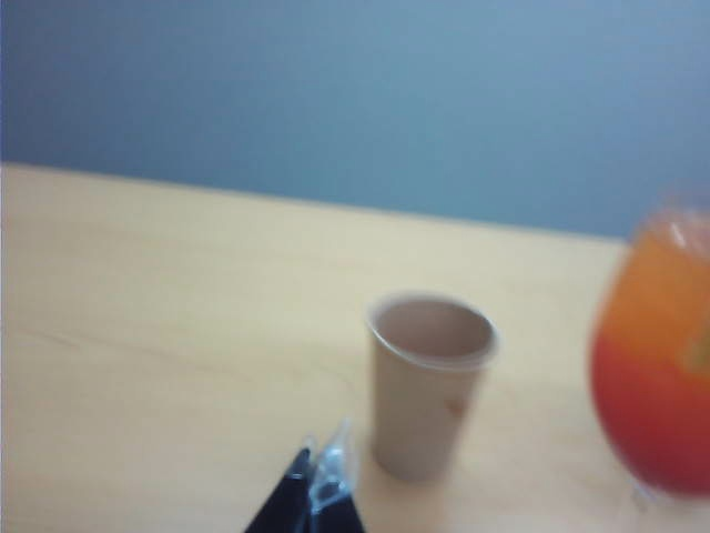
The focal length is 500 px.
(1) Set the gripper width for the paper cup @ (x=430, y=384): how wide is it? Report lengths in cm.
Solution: About 5.8 centimetres.
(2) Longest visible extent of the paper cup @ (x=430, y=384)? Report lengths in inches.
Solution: About 4.3 inches.
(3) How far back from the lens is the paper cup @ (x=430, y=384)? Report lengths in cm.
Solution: About 26.1 centimetres.
